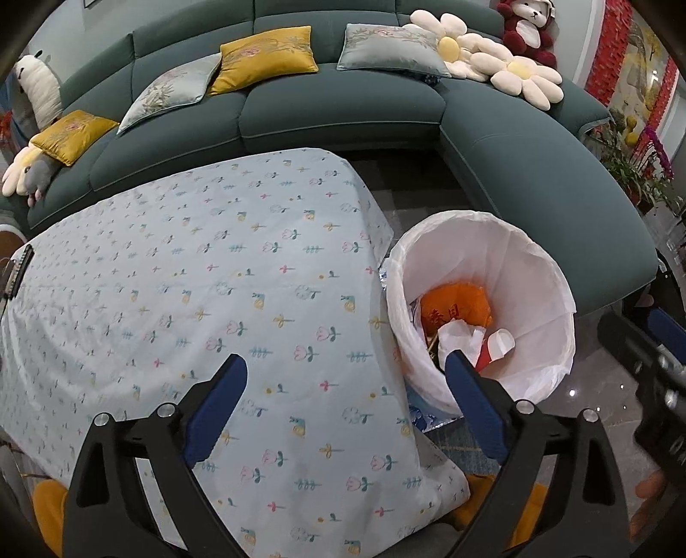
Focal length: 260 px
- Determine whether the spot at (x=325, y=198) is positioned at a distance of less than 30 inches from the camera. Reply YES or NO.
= YES
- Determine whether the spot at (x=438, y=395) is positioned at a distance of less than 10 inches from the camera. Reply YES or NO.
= YES
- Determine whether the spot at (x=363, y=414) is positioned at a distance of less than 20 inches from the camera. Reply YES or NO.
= YES
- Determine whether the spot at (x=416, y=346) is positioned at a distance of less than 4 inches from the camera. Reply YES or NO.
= NO
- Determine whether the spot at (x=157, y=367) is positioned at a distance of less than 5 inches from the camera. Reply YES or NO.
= NO
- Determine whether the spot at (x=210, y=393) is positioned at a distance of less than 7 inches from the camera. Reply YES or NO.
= YES
